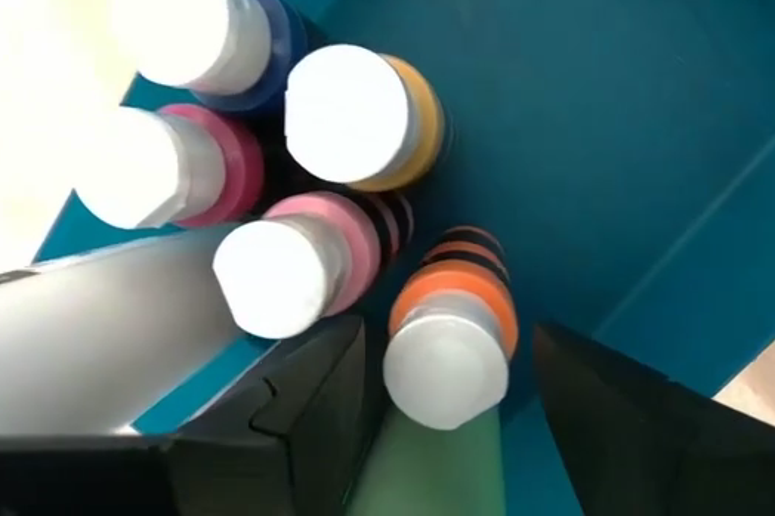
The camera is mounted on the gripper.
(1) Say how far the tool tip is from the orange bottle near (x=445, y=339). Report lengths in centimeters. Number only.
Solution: 1
